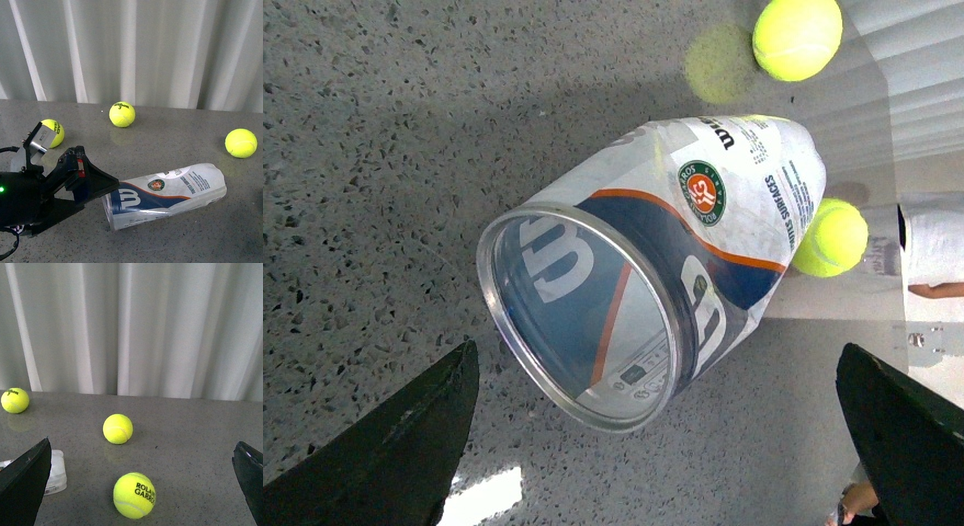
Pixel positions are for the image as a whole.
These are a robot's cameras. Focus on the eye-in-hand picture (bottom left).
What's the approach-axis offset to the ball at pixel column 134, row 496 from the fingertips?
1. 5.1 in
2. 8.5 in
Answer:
1
